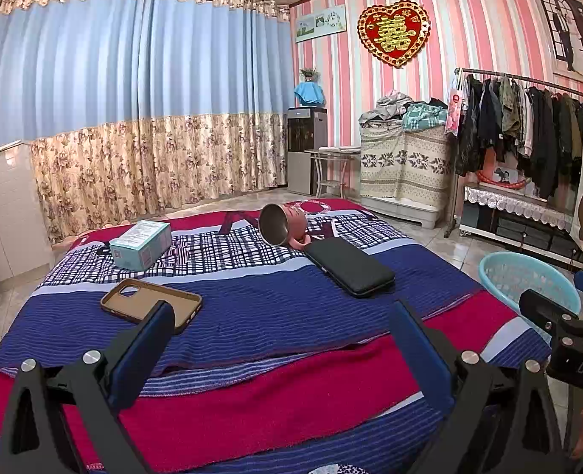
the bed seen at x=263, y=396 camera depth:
20.0 cm
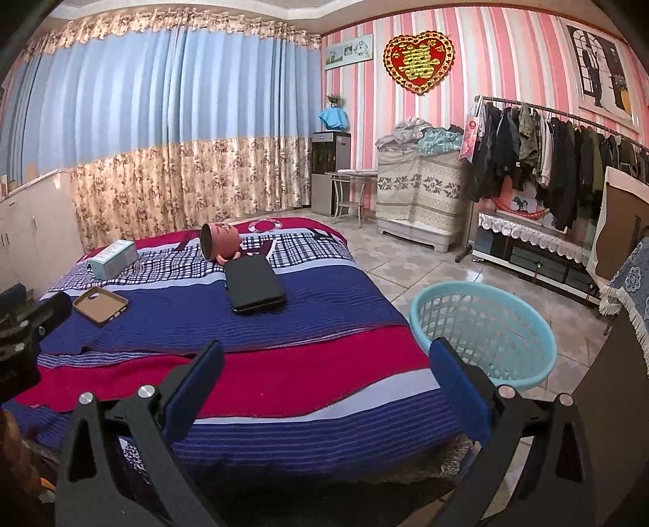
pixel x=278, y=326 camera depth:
30.4 cm
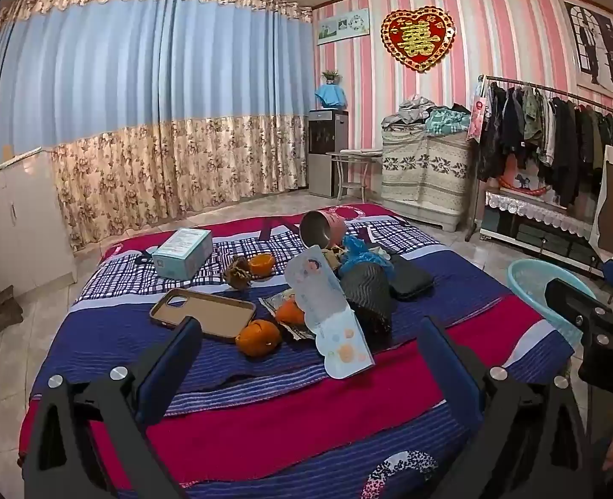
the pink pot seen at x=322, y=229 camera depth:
49.0 cm
